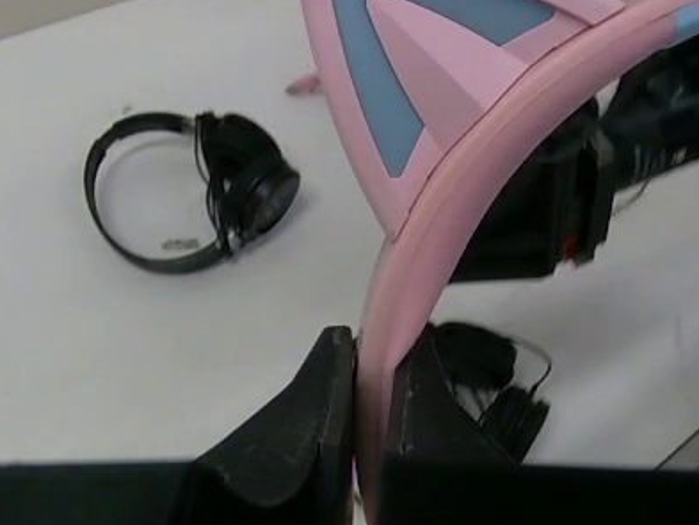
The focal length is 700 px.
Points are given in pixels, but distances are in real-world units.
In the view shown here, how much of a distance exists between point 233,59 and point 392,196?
0.664 meters

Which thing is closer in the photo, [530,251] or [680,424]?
[530,251]

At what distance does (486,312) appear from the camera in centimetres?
60.4

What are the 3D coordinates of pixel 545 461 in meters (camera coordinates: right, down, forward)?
(0.154, 0.157, 0.537)

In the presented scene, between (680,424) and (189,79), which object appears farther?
(189,79)

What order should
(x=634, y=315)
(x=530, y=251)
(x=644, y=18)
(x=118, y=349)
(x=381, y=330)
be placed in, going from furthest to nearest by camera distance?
(x=634, y=315) → (x=118, y=349) → (x=530, y=251) → (x=381, y=330) → (x=644, y=18)

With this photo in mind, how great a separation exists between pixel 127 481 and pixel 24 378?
1.844 feet

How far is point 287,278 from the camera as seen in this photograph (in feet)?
1.986

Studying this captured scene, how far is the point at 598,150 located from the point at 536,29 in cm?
18.7

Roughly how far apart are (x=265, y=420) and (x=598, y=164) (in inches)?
8.89

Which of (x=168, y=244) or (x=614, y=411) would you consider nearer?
(x=614, y=411)

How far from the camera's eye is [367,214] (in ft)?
2.126

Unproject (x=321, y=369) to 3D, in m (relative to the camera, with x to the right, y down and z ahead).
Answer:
(-0.005, 0.018, 0.116)

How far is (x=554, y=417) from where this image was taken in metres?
0.557

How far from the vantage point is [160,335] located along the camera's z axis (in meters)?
0.569

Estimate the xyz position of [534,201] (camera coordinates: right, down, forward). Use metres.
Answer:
(0.081, -0.026, 0.301)

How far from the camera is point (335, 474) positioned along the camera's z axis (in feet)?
0.260

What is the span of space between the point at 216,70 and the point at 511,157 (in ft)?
2.174

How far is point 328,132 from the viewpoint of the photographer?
27.42 inches

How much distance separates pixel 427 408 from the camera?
0.097m

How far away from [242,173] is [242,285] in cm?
9.4

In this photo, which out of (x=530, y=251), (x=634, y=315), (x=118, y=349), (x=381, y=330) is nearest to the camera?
(x=381, y=330)

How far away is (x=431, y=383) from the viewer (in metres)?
0.108
